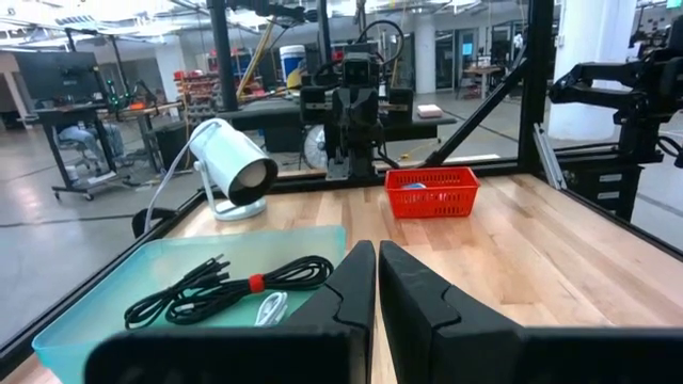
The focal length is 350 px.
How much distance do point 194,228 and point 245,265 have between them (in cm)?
24.2

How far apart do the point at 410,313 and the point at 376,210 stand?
62.8 centimetres

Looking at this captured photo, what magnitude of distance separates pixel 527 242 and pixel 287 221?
42.2 cm

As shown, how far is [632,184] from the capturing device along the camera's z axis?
2.652ft

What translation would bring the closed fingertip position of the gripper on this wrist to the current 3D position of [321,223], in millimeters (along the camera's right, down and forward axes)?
(-53, 33, 545)

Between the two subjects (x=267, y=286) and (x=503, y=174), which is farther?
(x=503, y=174)

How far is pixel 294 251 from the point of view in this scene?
0.519 metres

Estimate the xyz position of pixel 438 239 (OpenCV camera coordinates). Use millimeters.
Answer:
(153, 71, 563)

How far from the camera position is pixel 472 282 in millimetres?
452

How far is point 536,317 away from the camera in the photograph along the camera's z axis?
38.4 centimetres

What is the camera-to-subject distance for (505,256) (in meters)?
0.498

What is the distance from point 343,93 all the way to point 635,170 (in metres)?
0.721

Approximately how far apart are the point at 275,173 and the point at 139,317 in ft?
1.230

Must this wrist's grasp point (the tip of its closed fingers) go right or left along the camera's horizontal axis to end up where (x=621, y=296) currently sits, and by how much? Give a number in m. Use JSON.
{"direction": "right", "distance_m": 0.316}

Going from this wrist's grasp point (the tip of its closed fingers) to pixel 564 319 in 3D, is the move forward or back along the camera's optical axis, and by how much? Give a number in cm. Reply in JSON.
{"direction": "forward", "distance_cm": 26.8}

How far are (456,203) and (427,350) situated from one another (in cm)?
59.5

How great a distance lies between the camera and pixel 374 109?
573 mm

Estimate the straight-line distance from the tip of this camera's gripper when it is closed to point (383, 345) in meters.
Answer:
0.296

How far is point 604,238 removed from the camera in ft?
1.706

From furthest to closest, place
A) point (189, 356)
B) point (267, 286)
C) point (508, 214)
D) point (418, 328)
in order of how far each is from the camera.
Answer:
1. point (508, 214)
2. point (267, 286)
3. point (418, 328)
4. point (189, 356)

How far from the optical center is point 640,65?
71.8 centimetres

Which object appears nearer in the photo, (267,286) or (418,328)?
(418,328)

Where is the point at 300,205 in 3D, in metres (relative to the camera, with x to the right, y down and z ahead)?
(-0.096, 0.021, 0.757)

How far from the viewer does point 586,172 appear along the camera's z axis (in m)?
0.795

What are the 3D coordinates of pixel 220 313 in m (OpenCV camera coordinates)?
(-0.154, 0.146, 0.428)

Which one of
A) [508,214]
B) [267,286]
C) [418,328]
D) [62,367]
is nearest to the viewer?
[418,328]

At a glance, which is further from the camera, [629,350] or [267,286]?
[267,286]
